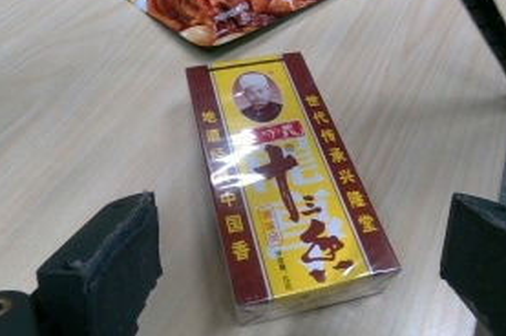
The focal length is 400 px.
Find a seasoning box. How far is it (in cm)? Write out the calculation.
Location: (291, 183)
Edges: (214, 196), (354, 166)
Size in pixels = sqrt((354 - 214)^2 + (196 - 166)^2) = 143 px
Real size: about 5.7 cm
Distance from the camera = focal length * real size / size in pixels = 400 * 5.7 / 143 = 15.9 cm
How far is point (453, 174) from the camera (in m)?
0.191
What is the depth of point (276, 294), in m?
0.130
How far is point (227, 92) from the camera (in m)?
0.181
